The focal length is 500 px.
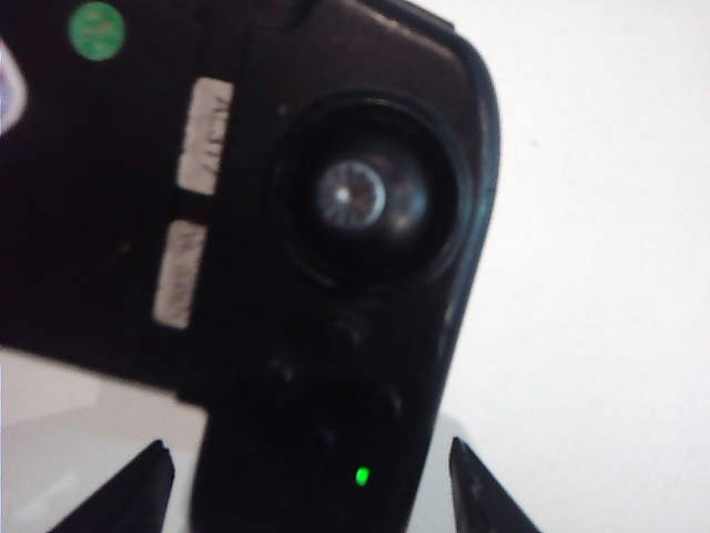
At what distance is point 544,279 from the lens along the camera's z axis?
0.12 meters

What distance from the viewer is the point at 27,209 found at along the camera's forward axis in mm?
95

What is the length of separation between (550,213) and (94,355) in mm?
100

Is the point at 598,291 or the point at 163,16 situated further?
the point at 598,291

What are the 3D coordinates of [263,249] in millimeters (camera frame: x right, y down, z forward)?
(-17, -3, 88)

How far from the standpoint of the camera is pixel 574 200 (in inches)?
4.33

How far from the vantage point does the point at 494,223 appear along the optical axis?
0.11 metres

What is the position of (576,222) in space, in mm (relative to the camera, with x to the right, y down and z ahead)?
(47, -9, 111)

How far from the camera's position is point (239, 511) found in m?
0.09

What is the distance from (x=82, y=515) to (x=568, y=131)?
0.11m

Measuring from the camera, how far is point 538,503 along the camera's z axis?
131 millimetres

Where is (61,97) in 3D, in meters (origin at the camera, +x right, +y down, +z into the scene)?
(-0.053, -0.030, 0.089)

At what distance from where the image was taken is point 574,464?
0.416 ft

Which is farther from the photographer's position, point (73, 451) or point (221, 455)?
point (73, 451)

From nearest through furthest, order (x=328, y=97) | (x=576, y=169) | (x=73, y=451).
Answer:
(x=328, y=97)
(x=576, y=169)
(x=73, y=451)

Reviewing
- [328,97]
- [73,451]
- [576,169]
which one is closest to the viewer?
[328,97]

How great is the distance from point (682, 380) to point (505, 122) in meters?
0.07

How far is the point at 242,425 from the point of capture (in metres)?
0.09

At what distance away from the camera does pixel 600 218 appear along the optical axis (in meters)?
0.11

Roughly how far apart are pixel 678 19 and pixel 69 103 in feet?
0.38

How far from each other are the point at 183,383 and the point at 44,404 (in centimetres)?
7.6

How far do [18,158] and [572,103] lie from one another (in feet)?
0.36

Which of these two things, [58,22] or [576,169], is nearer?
[58,22]
